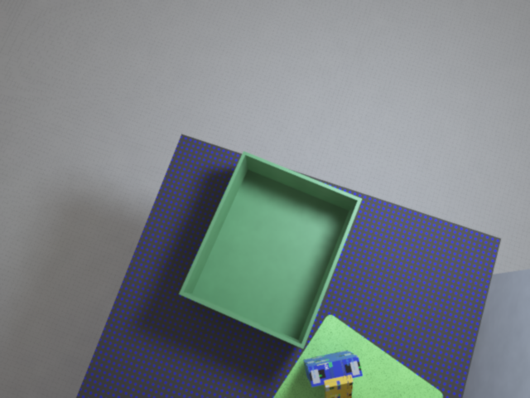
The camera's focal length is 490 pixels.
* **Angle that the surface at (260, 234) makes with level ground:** 0 deg
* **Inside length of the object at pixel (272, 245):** 34.3 cm
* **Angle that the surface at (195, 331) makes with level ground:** 0 deg
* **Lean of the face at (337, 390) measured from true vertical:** 29 deg
